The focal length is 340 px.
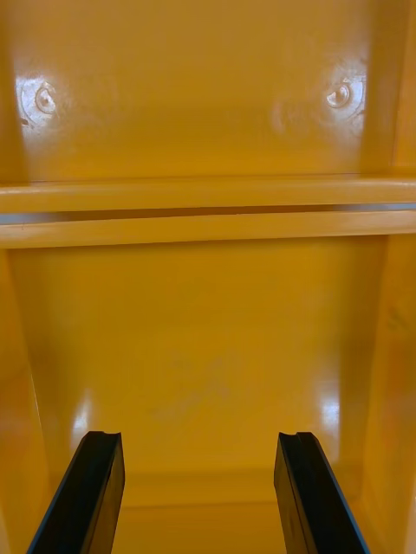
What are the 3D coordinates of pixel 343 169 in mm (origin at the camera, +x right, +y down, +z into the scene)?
(109, -82, 260)

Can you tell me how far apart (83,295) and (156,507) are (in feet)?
0.72

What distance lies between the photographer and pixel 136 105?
0.24 m

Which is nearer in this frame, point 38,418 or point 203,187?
point 203,187

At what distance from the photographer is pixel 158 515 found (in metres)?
0.32

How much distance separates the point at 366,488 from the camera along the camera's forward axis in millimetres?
325

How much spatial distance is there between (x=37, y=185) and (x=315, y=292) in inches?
8.65

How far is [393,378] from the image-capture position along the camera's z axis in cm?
27.8

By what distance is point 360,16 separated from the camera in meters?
0.23

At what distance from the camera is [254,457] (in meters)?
0.32

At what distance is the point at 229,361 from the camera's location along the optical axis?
0.972ft

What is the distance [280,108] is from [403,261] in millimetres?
147

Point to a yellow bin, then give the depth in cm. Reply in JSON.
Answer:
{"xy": [209, 347], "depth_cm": 29.2}

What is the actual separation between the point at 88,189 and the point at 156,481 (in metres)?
0.28

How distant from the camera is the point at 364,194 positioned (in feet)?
0.67

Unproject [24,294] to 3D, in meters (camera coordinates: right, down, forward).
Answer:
(-0.143, 0.015, 0.276)

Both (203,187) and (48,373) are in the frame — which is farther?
(48,373)

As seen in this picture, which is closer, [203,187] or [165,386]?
[203,187]
